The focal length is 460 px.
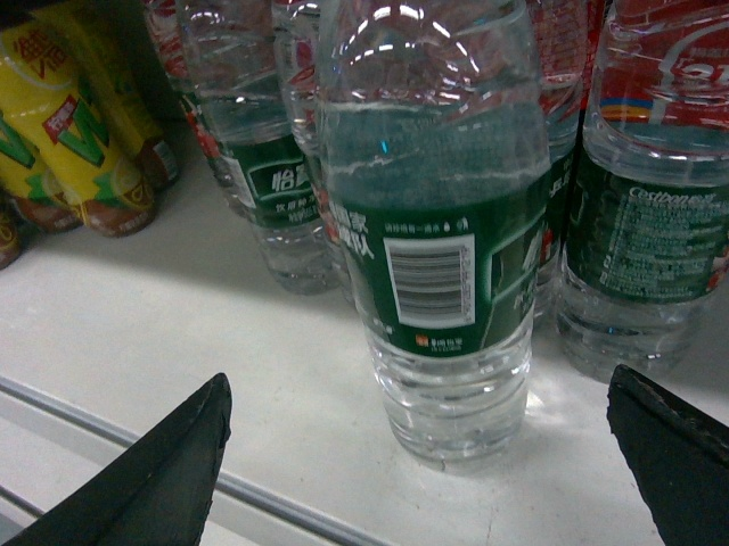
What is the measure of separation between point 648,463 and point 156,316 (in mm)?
313

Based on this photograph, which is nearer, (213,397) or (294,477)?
(213,397)

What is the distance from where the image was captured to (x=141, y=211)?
399 mm

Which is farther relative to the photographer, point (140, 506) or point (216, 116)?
point (216, 116)

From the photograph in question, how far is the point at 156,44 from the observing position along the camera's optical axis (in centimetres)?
30.2

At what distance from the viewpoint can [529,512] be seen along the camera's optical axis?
18.9 centimetres

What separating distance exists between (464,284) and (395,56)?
0.056 meters

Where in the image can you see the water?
(450, 262)

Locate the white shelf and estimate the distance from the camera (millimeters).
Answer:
(138, 320), 323 millimeters

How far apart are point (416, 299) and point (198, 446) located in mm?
63

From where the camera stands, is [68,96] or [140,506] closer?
[140,506]

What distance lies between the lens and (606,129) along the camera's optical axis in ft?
0.508

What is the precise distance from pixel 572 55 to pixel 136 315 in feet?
1.025

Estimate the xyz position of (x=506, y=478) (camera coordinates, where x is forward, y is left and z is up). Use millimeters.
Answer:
(201, -59, -87)

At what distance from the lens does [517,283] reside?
125 millimetres

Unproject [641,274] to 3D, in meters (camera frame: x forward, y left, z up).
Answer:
(0.171, -0.102, 0.003)

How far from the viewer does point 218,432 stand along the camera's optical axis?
9.4cm

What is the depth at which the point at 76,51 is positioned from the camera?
33.9 centimetres

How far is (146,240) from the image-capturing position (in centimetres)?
39.8
